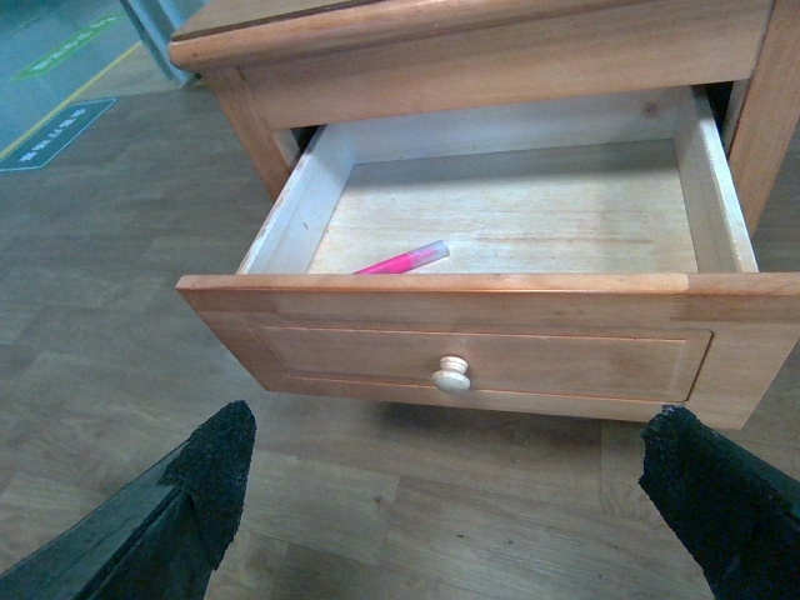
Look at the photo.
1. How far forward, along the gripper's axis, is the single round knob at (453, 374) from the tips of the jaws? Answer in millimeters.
176 mm
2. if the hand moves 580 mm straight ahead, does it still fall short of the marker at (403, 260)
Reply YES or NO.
NO
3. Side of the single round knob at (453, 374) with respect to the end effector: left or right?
right
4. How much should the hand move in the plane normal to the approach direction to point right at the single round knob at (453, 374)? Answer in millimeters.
right 25 mm, down 126 mm
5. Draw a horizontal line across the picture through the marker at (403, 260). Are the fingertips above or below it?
below
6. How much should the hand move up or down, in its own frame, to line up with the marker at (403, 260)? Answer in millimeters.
down 115 mm
